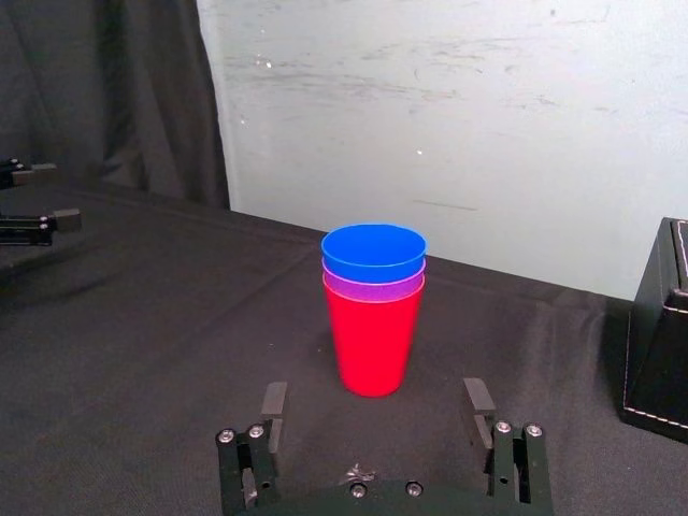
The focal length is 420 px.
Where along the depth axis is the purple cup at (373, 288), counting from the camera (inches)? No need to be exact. It's about 9 in away.
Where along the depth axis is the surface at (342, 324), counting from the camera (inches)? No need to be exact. It's about 10 in away.
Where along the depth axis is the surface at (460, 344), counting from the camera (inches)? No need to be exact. It's about 13 in away.
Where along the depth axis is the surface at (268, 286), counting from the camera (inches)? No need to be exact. It's about 16 in away.
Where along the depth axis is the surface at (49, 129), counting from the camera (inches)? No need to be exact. It's about 29 in away.
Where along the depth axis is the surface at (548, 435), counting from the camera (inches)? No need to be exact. It's about 10 in away.
